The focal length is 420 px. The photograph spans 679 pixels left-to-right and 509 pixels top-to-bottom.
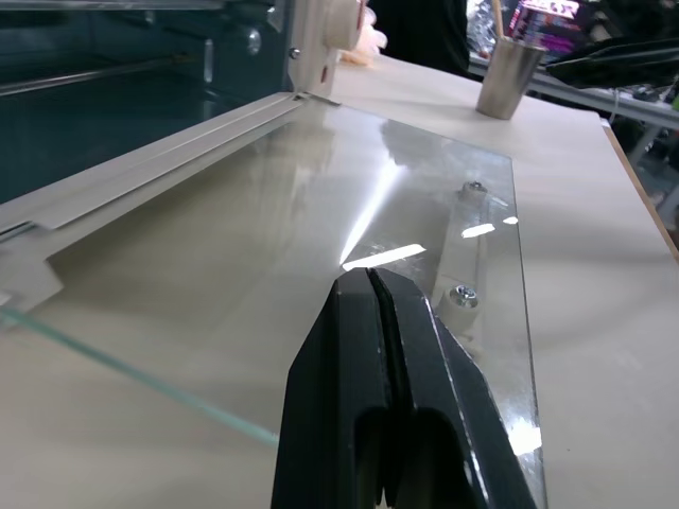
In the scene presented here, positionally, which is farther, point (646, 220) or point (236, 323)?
point (646, 220)

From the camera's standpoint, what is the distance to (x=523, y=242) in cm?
27.5

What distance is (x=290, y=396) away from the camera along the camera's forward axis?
65 mm

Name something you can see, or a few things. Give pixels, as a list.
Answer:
- glass (319, 212)

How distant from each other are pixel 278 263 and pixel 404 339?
0.498 ft

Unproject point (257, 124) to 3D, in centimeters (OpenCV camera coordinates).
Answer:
(-5.3, -8.5, 27.0)

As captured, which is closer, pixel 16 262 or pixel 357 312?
pixel 357 312

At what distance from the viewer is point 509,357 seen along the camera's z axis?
19.0cm

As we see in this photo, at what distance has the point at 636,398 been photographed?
184 mm

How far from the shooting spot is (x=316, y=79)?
13.98 inches

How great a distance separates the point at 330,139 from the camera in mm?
337

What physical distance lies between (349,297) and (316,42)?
303mm

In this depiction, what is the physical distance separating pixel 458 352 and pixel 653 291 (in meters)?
0.264

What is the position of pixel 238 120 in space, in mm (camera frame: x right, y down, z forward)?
(-63, -84, 259)

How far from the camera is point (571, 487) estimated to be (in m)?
0.143

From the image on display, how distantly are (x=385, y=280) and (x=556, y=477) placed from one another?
11.9 centimetres

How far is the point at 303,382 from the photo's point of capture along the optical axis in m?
0.064

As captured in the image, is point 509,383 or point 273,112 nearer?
point 509,383
